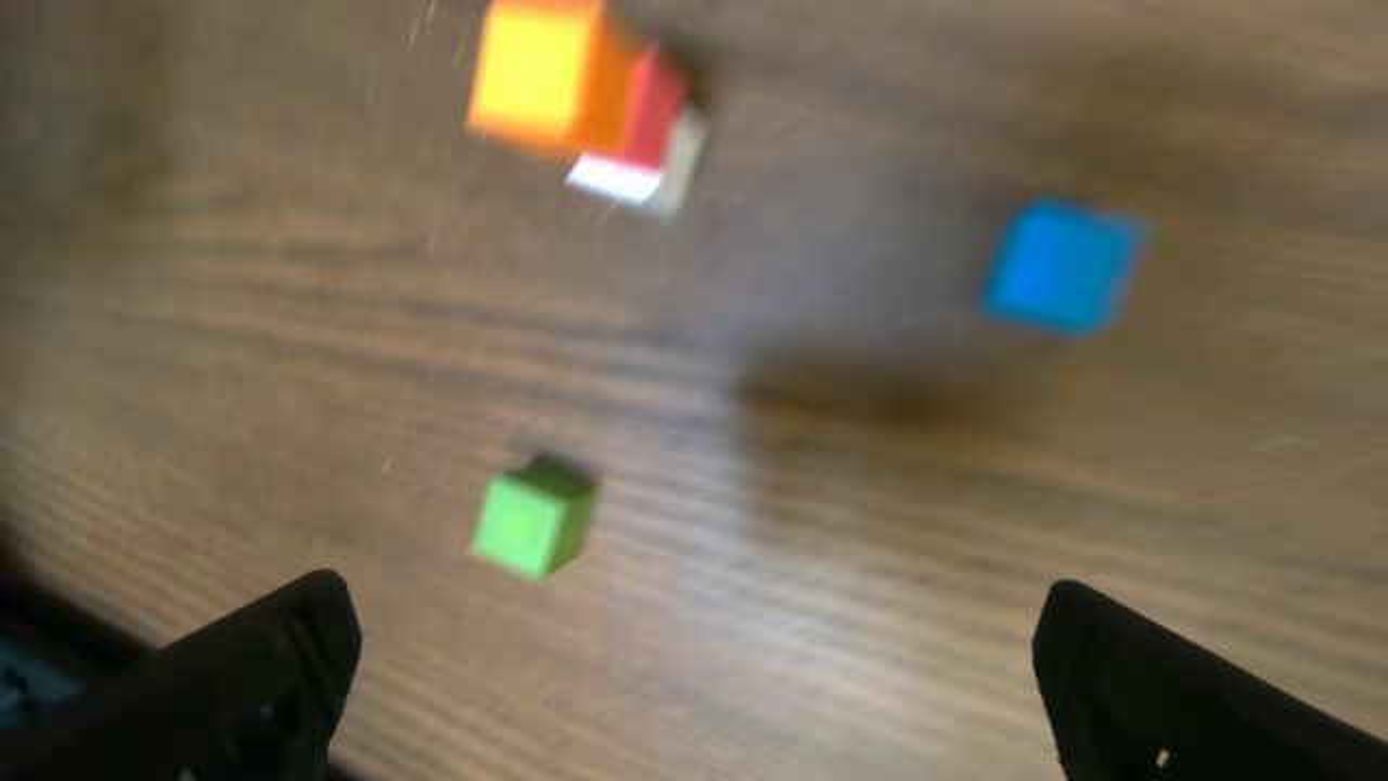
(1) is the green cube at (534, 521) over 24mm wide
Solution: yes
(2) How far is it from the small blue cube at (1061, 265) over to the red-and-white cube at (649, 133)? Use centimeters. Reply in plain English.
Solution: The red-and-white cube at (649, 133) lies at a distance from the small blue cube at (1061, 265) of about 11.6cm.
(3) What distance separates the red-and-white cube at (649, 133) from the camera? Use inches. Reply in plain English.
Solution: The z-distance from the camera to the red-and-white cube at (649, 133) is 8.0in.
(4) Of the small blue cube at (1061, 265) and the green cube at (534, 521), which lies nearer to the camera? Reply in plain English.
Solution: Comparing the small blue cube at (1061, 265) with the green cube at (534, 521), the nearer to the camera is the small blue cube.
